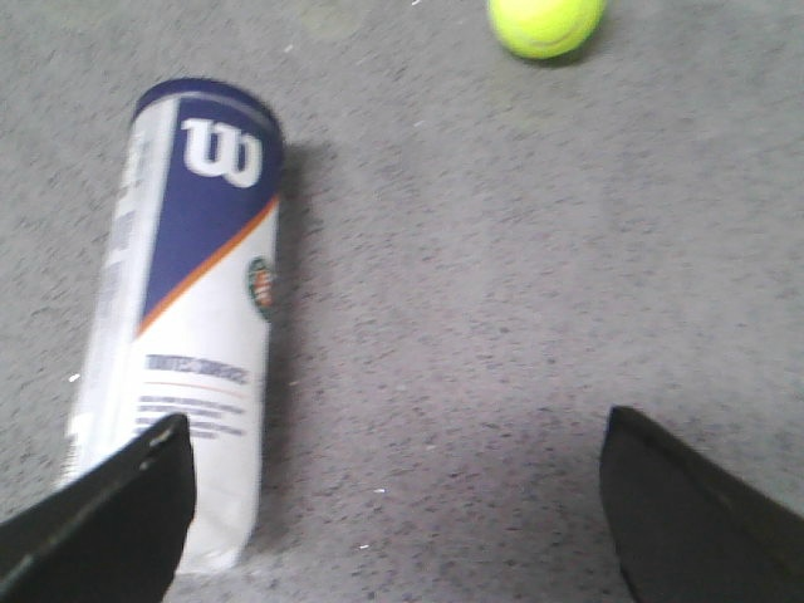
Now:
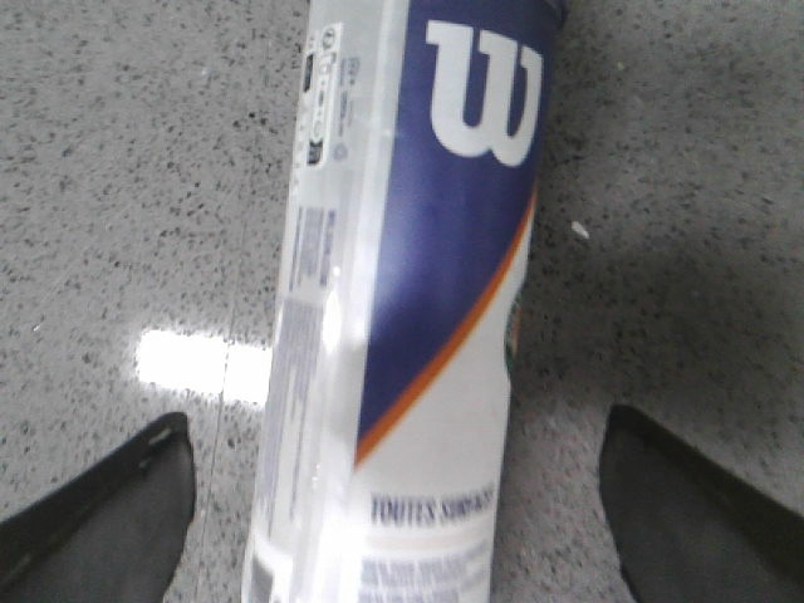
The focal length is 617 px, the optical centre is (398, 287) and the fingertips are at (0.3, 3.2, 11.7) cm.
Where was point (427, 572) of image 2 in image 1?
[189, 405]
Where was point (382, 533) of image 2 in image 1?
[154, 376]
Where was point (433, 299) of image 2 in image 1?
[190, 245]
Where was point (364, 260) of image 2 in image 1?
[146, 228]
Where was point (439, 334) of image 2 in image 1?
[193, 263]
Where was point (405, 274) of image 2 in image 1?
[171, 233]
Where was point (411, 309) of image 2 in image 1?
[175, 251]
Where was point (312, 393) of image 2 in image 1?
[110, 304]
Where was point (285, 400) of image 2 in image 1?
[96, 321]
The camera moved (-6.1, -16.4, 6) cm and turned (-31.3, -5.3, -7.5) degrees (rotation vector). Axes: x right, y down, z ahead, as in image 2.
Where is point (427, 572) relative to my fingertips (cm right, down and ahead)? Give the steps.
Match in image 1: (189, 405)
Lens distortion: small
Corrected for the turn = (189, 405) rotated by (31.3, 5.3, 7.5) degrees = (251, 32)
Shift in y = 32 - 572 = -540 px
Pixels from centre = 32 - 287 = -255 px
Depth = (focal length * move down - pixels from centre * move ahead) / shift = (617 * (-16.4) - (-255) * 6) / (-540) = (-10118.8 - (-1530)) / (-540) = -8588.8 / (-540) = 15.9 cm
Right of the camera = (x - centre x) * depth / focal length = (427 - 398) * 15.9 / 617 = 0.7 cm
Down from the camera = (y - centre y) * depth / focal length = (572 - 287) * 15.9 / 617 = 7.3 cm
From the fingertips = (right, down, depth) - fingertips = (0.7, 7.3, 15.9) - (0.3, 3.2, 11.7) = (0.4, 4.1, 4.2) cm
Would the fingertips close on that exact spot? no
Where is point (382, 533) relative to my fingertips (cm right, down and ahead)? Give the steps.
Match in image 1: (154, 376)
Lens distortion: small
Corrected for the turn = (154, 376) rotated by (31.3, 5.3, 7.5) degrees = (214, -5)
Shift in y = -5 - 533 = -538 px
Pixels from centre = -5 - 287 = -292 px
Depth = (focal length * move down - pixels from centre * move ahead) / shift = (617 * (-16.4) - (-292) * 6) / (-538) = (-10118.8 - (-1752)) / (-538) = -8366.8 / (-538) = 15.6 cm
Right of the camera = (x - centre x) * depth / focal length = (382 - 398) * 15.6 / 617 = -0.4 cm
Down from the camera = (y - centre y) * depth / focal length = (533 - 287) * 15.6 / 617 = 6.2 cm
From the fingertips = (right, down, depth) - fingertips = (-0.4, 6.2, 15.6) - (0.3, 3.2, 11.7) = (-0.7, 3.0, 3.9) cm
Would the fingertips close on that exact spot? no
